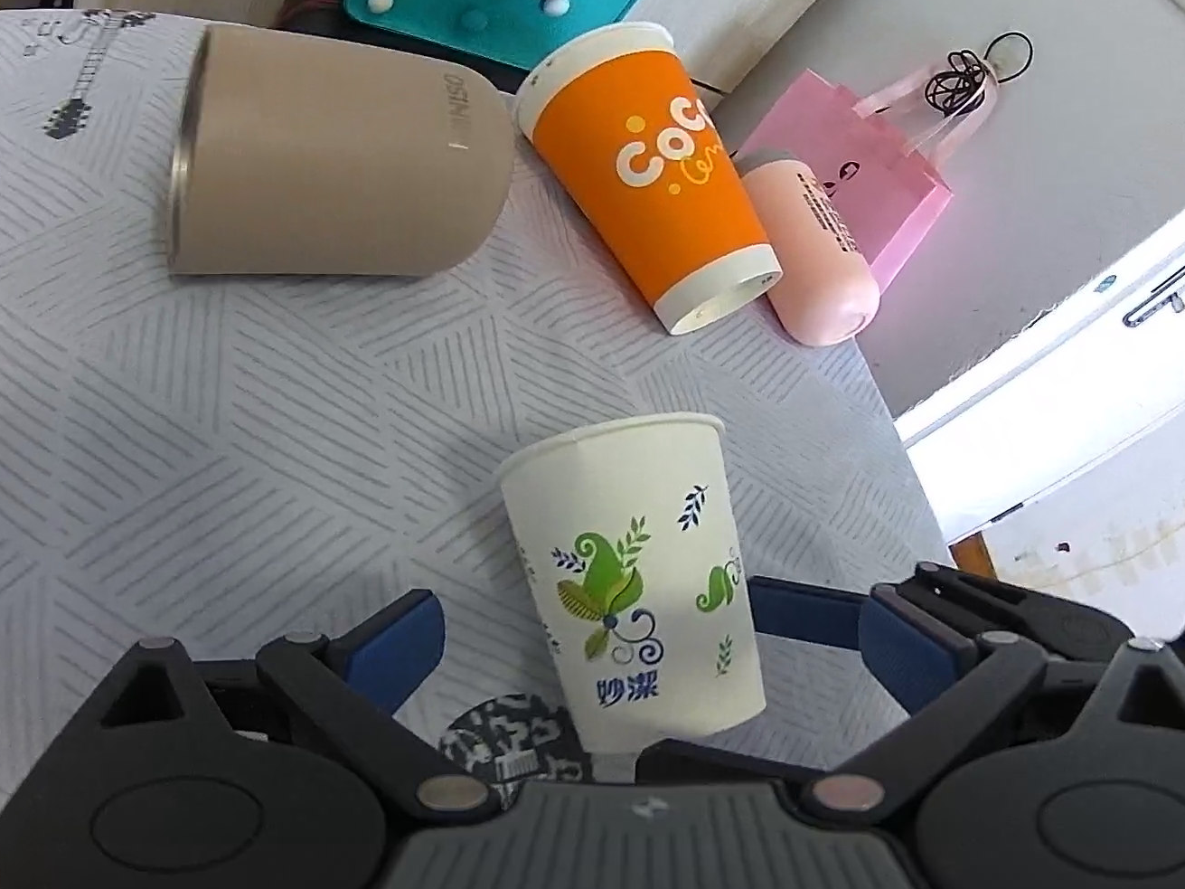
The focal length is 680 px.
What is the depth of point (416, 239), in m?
0.20
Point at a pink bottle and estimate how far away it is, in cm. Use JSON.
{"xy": [825, 296], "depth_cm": 34.7}
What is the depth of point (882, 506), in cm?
35.1
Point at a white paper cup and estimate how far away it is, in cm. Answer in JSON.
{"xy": [619, 512], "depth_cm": 16.0}
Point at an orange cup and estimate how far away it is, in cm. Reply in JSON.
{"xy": [615, 116], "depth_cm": 27.0}
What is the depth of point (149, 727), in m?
0.06
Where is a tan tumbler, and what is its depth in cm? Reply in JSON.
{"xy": [318, 156], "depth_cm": 15.2}
